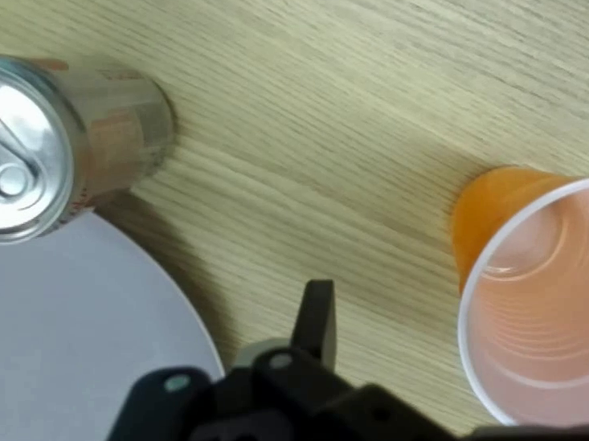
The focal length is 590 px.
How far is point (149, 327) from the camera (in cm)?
29.0
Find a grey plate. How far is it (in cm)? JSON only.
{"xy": [18, 331], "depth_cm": 28.8}
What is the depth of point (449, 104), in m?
0.278
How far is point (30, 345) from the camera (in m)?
0.291
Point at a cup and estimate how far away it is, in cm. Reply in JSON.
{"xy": [568, 241], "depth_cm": 29.0}
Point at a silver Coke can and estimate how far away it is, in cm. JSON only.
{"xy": [18, 136], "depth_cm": 16.8}
